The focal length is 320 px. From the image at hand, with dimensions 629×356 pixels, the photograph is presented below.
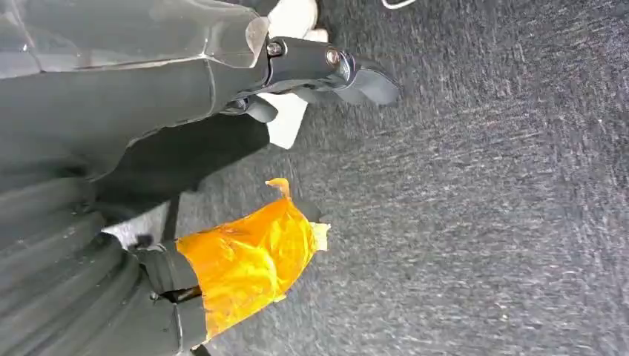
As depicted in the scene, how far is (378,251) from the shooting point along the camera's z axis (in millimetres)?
666

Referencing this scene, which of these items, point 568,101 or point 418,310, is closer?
point 568,101

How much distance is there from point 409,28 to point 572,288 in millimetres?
535

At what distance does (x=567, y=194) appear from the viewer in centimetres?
49.8

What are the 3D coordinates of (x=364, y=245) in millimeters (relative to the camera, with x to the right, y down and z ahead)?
(97, 143, 684)

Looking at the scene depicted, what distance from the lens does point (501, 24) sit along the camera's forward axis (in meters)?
0.540

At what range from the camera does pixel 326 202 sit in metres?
0.730

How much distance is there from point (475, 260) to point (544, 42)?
382 millimetres

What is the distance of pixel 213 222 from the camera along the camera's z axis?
3.053ft

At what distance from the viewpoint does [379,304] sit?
2.182ft

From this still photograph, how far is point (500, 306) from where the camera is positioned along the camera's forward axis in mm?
547

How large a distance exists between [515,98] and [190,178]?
0.583 meters

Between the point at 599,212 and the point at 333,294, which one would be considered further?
the point at 333,294

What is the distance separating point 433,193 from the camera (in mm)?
607

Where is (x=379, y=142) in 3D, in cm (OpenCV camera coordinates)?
(12.4, -7.8, 66.2)

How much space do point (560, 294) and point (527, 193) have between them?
166mm

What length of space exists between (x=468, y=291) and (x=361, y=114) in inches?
15.81

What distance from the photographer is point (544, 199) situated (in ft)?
1.686

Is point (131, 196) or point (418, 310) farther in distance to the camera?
point (418, 310)

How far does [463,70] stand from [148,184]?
579mm

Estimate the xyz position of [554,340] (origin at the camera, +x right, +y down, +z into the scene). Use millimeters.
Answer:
(378, 260, 505)
